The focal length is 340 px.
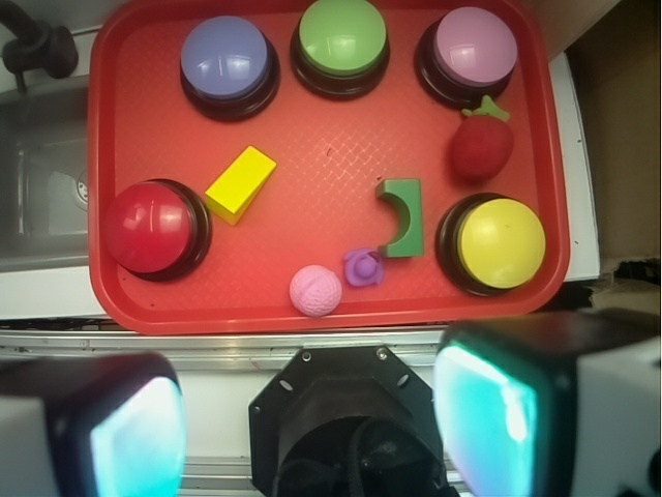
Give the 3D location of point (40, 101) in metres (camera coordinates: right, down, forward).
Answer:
(-0.265, -0.146, 0.304)

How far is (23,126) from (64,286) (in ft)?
0.533

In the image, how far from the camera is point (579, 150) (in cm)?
31.4

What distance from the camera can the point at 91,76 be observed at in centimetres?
28.5

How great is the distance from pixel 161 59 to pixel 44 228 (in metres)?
0.189

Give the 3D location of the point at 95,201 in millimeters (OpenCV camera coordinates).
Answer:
(-184, -44, 279)

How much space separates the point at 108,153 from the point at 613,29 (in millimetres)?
473

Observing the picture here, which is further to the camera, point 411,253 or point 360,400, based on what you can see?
point 411,253

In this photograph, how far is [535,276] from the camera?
290 mm

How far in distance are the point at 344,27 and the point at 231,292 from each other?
9.31 inches

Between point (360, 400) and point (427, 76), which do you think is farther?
point (427, 76)

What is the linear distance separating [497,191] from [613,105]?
14.3 centimetres

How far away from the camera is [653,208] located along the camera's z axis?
0.854 feet

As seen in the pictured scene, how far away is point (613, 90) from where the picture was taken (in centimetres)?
28.5

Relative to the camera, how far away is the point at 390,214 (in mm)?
294

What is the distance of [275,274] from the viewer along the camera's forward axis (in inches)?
11.43

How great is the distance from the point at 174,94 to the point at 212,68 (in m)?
0.054

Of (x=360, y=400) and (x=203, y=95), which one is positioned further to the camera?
(x=203, y=95)

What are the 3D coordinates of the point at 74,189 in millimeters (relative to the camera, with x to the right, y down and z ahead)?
(-219, -58, 300)

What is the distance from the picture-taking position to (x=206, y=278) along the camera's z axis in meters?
0.289

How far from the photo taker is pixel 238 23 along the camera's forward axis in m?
0.268
